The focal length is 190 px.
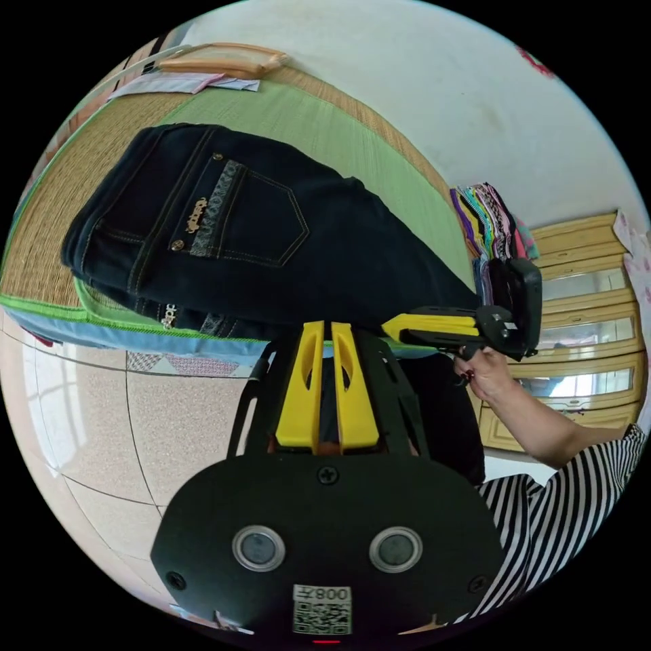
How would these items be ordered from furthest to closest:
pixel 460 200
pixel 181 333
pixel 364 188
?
pixel 460 200
pixel 364 188
pixel 181 333

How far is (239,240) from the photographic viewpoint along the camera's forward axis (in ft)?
0.840

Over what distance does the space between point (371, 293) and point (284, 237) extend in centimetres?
21.7

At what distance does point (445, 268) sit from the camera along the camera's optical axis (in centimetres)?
65.4

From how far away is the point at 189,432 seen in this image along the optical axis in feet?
2.548

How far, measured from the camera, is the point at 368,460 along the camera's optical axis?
51 millimetres

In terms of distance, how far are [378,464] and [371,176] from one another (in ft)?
2.400

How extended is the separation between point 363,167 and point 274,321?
597 mm

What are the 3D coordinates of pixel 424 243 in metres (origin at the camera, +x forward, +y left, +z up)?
(0.648, -0.373, 0.349)

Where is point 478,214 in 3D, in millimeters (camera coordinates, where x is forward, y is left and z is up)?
(931, -1036, 819)

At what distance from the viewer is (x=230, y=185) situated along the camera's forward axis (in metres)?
0.243

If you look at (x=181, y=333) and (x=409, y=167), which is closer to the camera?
(x=181, y=333)

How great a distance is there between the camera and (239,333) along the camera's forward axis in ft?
0.831

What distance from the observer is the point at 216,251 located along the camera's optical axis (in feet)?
0.758

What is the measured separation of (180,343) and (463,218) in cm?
164.1

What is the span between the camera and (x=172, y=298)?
192mm

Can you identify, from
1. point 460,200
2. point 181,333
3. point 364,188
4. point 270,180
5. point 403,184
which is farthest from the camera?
point 460,200

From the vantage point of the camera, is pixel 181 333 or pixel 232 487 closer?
pixel 232 487

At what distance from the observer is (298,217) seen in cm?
32.2

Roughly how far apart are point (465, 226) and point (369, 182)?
3.323 ft

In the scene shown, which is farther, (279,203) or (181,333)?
(279,203)

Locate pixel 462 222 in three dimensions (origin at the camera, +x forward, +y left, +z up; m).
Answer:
(1.035, -0.947, 0.782)

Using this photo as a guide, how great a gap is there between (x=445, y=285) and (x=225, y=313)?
2.420ft
